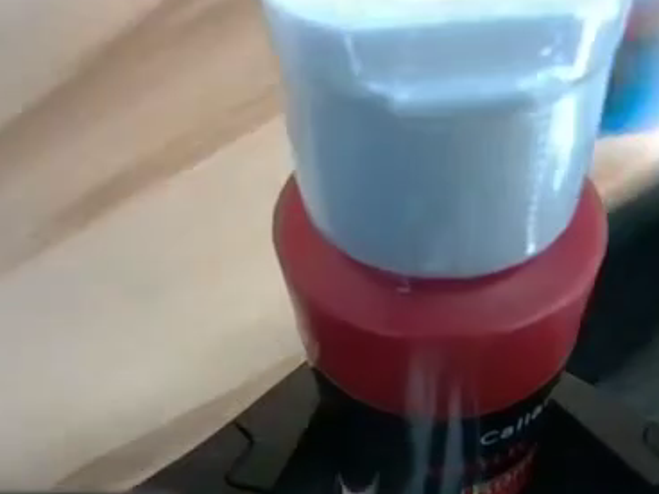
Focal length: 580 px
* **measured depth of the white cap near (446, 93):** 4 cm.
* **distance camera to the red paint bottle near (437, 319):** 5 cm.
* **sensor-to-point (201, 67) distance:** 12 cm.
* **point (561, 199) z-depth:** 5 cm.
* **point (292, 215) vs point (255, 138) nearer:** Point (292, 215).
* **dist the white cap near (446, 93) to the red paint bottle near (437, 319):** 2 cm.
